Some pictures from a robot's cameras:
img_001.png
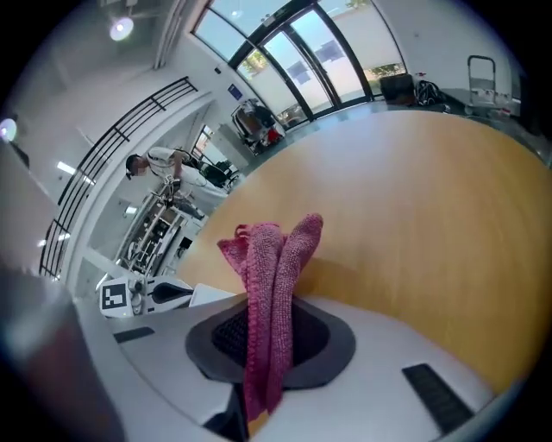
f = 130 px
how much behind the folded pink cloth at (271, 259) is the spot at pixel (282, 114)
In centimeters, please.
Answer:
283.1 cm
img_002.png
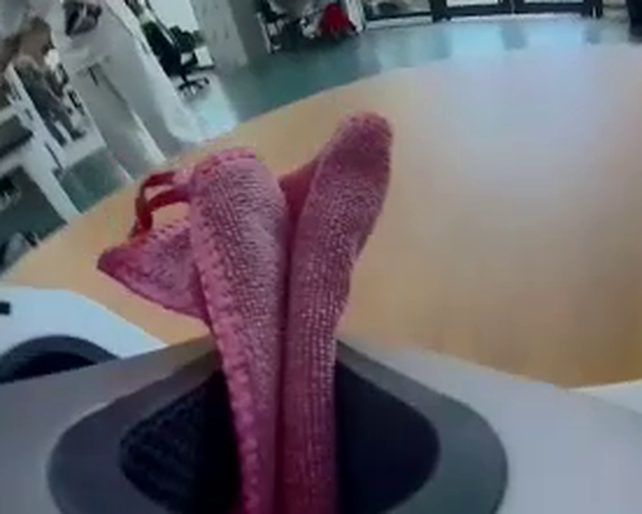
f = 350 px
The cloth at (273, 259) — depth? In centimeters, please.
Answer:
9.4 cm
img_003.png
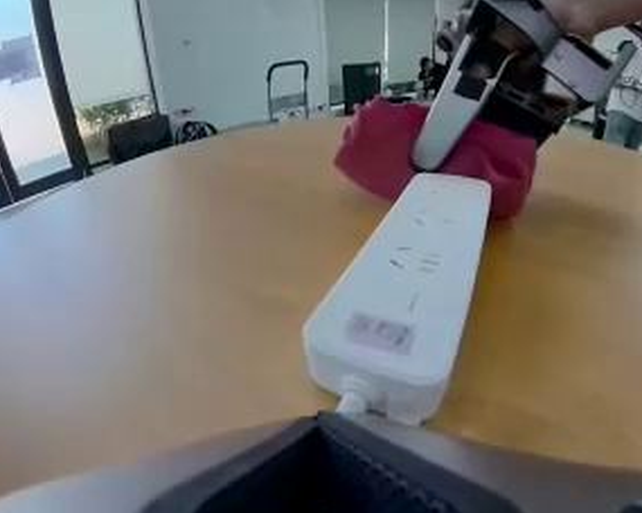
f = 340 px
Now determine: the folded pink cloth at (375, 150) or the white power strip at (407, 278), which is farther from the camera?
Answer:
the folded pink cloth
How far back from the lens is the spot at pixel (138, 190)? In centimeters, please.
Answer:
37.5 cm
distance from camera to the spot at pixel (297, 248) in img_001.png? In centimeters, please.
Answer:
9.8 cm
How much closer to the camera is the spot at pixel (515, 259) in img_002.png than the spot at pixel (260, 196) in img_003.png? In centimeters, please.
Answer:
13.6 cm
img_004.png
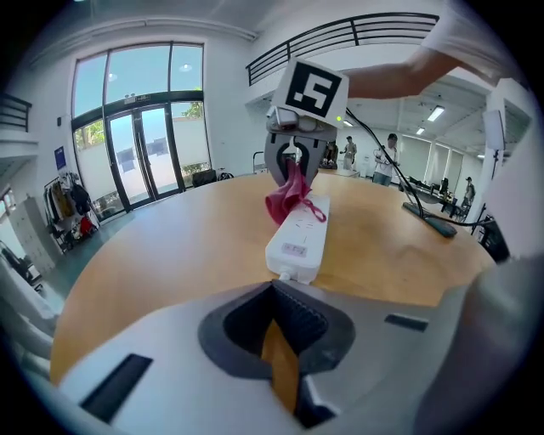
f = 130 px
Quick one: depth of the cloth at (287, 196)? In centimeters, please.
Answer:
18.0 cm
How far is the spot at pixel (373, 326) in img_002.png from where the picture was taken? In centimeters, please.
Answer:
18.2 cm
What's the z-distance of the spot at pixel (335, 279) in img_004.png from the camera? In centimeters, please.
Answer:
12.8 cm
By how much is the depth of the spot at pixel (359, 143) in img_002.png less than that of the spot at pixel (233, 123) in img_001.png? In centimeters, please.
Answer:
315.2 cm
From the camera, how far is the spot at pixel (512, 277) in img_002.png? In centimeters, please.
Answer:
17.8 cm
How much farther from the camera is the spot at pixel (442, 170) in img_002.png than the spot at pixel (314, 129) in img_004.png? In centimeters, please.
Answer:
9.4 cm
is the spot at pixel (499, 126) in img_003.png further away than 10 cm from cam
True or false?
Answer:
true
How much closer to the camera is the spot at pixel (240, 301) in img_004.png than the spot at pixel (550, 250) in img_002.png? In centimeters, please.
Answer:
10.2 cm
